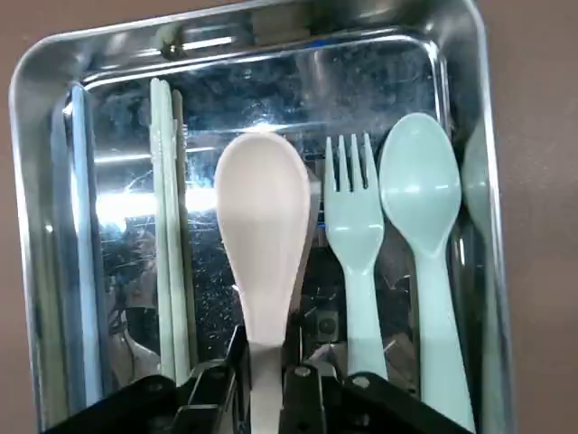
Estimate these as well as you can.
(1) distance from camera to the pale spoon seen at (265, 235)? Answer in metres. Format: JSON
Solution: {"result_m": 0.14}
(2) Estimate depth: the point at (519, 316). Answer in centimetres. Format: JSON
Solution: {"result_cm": 15}
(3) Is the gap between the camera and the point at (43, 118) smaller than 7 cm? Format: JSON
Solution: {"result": false}
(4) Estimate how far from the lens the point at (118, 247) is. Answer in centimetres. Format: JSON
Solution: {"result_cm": 17}
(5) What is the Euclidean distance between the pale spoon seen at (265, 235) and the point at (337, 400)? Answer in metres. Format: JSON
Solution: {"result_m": 0.06}
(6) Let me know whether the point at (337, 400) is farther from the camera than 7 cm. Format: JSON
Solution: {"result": true}
